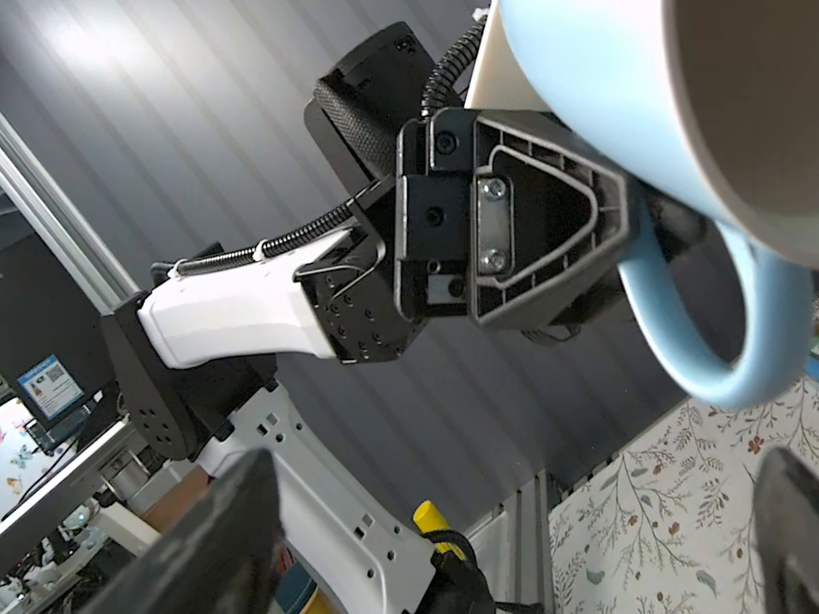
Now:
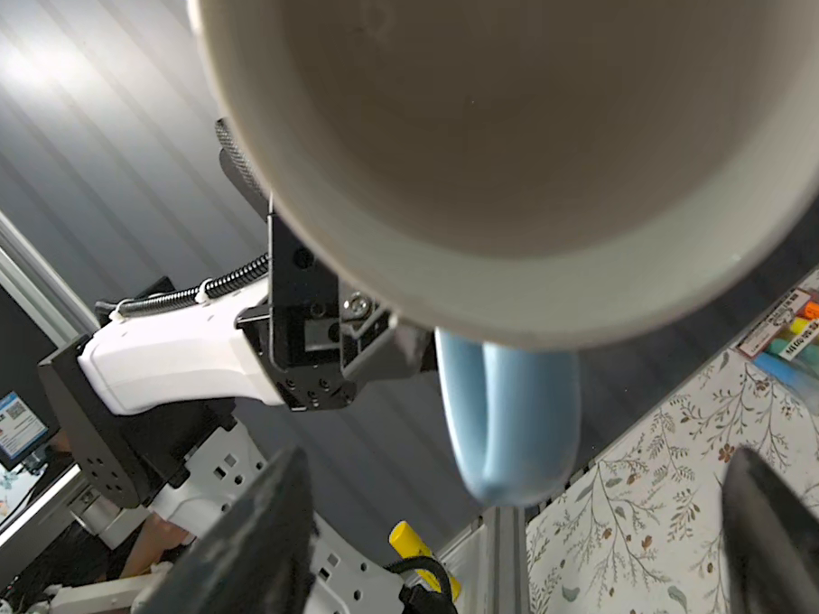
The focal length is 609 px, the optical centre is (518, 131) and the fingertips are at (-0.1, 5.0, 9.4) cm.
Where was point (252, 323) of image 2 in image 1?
[309, 277]
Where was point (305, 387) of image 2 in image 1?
[356, 339]
